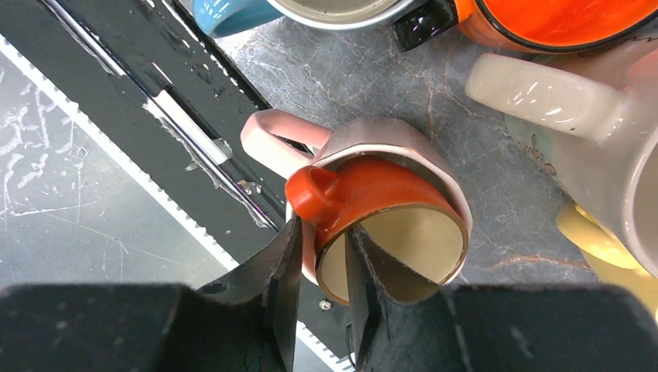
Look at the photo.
Query: So how far is the spot at (470, 257) from the spot at (34, 219)?
A. 855 mm
B. 397 mm
Result: B
Query: Estimate depth: the spot at (34, 219).
A. 144 mm
B. 313 mm
Result: B
Query: How far from the camera would you say the spot at (489, 182) is?
A. 249 mm
B. 498 mm
C. 125 mm
Result: A
Query: I want to know how far the spot at (489, 182) is from the spot at (549, 332).
A. 240 mm
B. 1096 mm
C. 513 mm
Result: A
Query: Who's farther from the camera here, the spot at (327, 334) or the spot at (470, 257)?
A. the spot at (327, 334)
B. the spot at (470, 257)
Result: A
Query: How far is the spot at (175, 24) from me, looking through this camera?
A. 452 mm
B. 233 mm
Result: B
Query: For this image, determine the depth of the spot at (64, 222).
A. 53 mm
B. 310 mm
C. 172 mm
D. 95 mm
Result: B
Query: I want to know how far the spot at (549, 332) is from the camera.
A. 19 mm
B. 31 mm
C. 87 mm
D. 52 mm
Result: B
